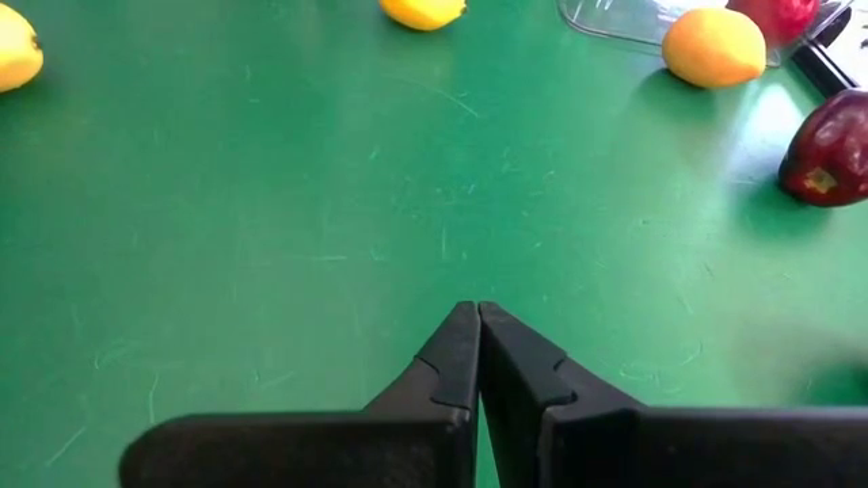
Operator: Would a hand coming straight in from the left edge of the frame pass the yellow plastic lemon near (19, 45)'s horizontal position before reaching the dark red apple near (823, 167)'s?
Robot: yes
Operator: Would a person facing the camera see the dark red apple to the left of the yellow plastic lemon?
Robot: yes
